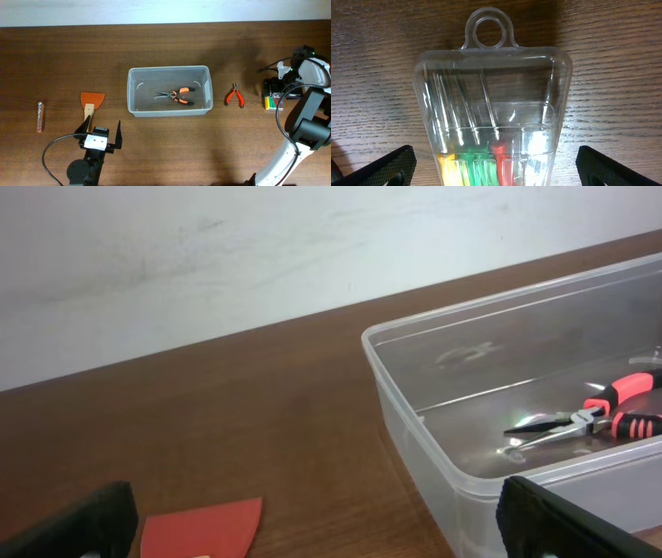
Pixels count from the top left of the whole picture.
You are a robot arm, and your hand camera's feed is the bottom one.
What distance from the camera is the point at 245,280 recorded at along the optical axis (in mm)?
581

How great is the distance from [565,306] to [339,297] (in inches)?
13.60

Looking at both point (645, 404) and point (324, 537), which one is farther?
point (645, 404)

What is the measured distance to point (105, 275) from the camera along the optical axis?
53.4cm

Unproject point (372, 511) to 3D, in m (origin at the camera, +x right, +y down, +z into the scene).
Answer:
(0.031, 0.105, 0.292)

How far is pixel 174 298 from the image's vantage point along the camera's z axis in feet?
1.869

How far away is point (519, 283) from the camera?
1.935 feet

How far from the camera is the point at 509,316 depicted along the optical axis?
342 millimetres

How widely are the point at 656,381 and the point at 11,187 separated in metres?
0.743

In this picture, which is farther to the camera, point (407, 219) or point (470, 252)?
point (470, 252)

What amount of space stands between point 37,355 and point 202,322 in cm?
25.3

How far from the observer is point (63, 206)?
1.594ft

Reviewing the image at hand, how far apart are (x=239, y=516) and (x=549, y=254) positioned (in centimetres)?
66.1

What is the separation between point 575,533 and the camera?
7.0 cm

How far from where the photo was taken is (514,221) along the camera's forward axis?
0.626 meters

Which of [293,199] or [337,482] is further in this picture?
[293,199]

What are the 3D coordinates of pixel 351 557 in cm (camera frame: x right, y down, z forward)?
(1.4, 12.7, 26.4)

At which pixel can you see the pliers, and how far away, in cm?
[634, 427], 29.5 cm
